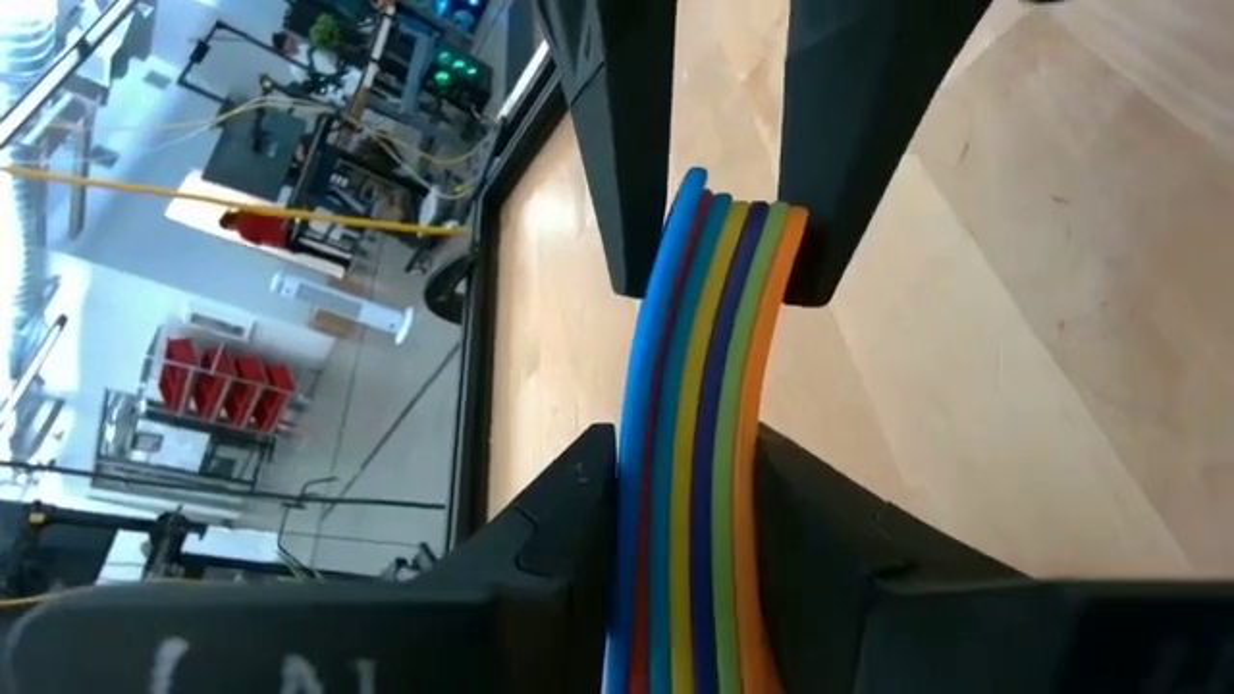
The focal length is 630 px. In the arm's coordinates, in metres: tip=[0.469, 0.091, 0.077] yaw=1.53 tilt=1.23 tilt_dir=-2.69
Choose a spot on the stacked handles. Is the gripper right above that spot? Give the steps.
Stacked handles: at (698, 417)
Spot straight below the gripper: (945, 553)
Gap right in the image ≈ 0.018 m (measured parallel to the ground, though from here the point appears left of the landing spot)
Gap up in the image ≈ -0.003 m
Image right, in the arm's axes = (cos(yaw), sin(yaw)) = (cos(1.53), sin(1.53)) = (0.041, 0.999)
Image up, in the arm's axes = (-sin(yaw), cos(yaw)) = (-0.999, 0.041)
Move = gap right × image right + gap up × image up = 0.018 × (0.041, 0.999) + (-0.003) × (-0.999, 0.041) = (0.004, 0.018) m
Goal = tip + move = (0.469, 0.091) + (0.004, 0.018) = (0.473, 0.109) m
Length of the move = √(0.004² + 0.018²) = 0.018 m
Lined up (within 0.02 m)? 0.018 < 0.02, so yes
